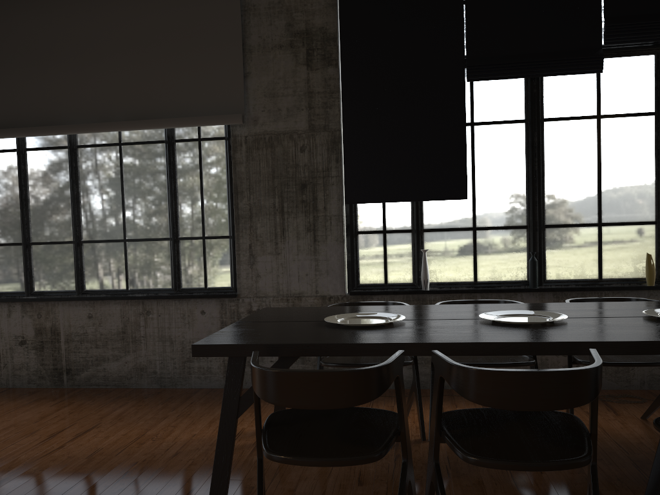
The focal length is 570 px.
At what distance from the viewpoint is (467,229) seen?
5713 millimetres

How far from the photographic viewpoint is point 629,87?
5452mm

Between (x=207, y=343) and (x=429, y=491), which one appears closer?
(x=429, y=491)

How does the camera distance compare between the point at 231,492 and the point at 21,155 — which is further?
the point at 21,155

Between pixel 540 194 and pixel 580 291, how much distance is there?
1.00 meters

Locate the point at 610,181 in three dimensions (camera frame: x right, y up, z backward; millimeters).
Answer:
(2707, 817, -5521)

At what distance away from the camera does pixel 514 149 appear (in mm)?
5622

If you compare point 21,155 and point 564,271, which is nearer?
point 564,271

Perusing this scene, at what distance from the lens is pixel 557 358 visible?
5.57 m

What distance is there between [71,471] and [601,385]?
11.2ft

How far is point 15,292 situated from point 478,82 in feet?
17.9

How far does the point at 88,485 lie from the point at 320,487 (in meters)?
1.51

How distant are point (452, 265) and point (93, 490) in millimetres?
3750

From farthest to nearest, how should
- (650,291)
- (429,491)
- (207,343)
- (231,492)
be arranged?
1. (650,291)
2. (231,492)
3. (207,343)
4. (429,491)

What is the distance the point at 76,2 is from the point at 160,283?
3056 millimetres

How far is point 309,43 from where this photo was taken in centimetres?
573

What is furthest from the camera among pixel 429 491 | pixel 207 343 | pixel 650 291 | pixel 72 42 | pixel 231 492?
pixel 72 42

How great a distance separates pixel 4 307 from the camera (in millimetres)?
6326

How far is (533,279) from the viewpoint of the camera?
5.53 m

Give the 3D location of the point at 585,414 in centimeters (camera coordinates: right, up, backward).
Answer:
(215, -125, -481)

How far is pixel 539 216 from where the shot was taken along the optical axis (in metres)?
5.59

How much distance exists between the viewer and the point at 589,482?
2792 millimetres

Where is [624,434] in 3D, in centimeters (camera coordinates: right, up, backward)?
(222, -127, -432)
